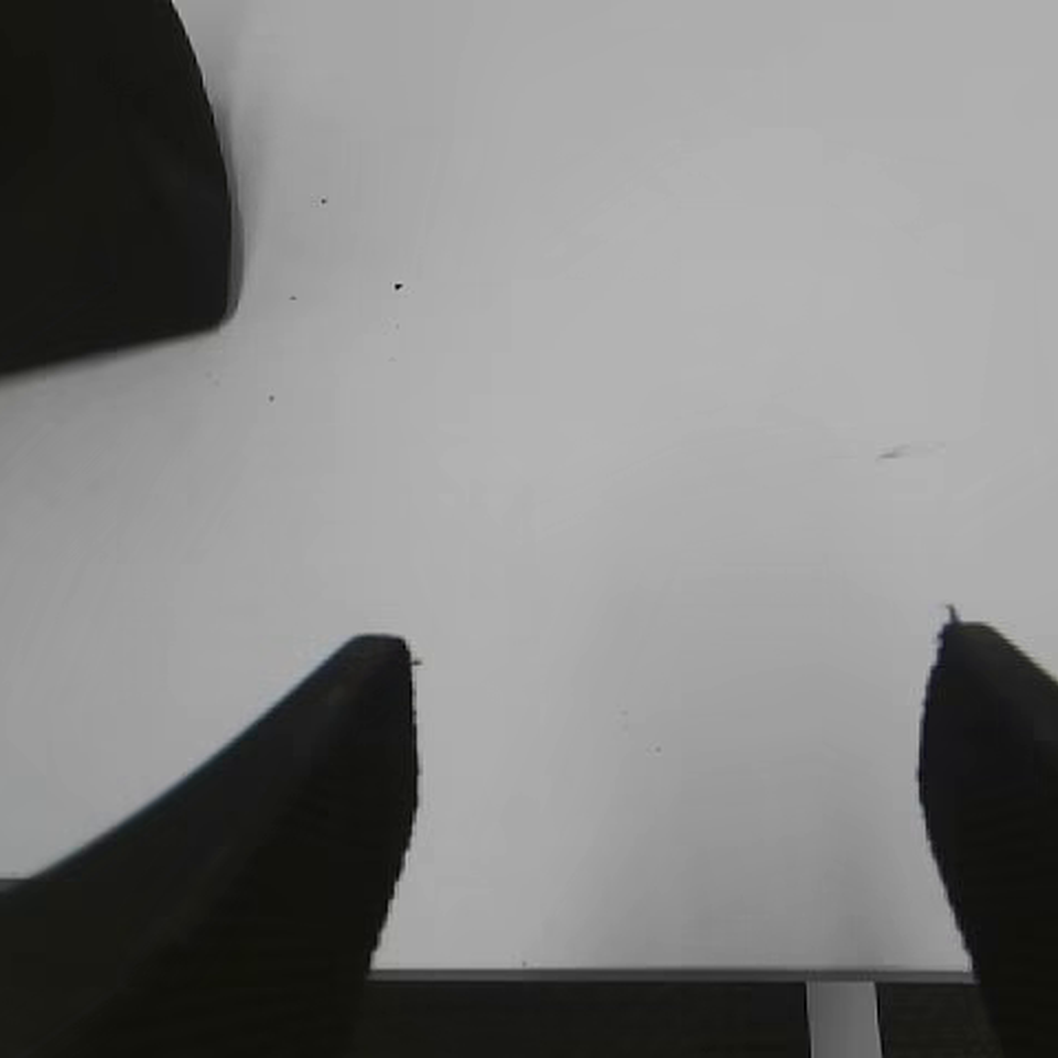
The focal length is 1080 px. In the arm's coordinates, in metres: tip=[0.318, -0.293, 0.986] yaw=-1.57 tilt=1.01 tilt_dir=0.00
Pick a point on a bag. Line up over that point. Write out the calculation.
Bag: at (87, 179)
Spot straight below the gripper: (664, 1012)
Error right in the picture: about -0.196 m
Error up in the picture: about 0.251 m
Picture right, in the arm's axes = (cos(yaw), sin(yaw)) = (cos(-1.57), sin(-1.57)) = (0.001, -1.000)
Picture up, in the arm's axes = (-sin(yaw), cos(yaw)) = (1.000, 0.001)
Move = error right * picture right + error up * picture up = -0.196 * (0.001, -1.000) + 0.251 * (1.000, 0.001) = (0.251, 0.196) m
New position = tip + move = (0.318, -0.293) + (0.251, 0.196) = (0.569, -0.097) m
Distance to move = sqrt(0.251^2 + 0.196^2) = 0.318 m
Lined up to begin with (within 0.02 m)? 0.318 >= 0.02, so no
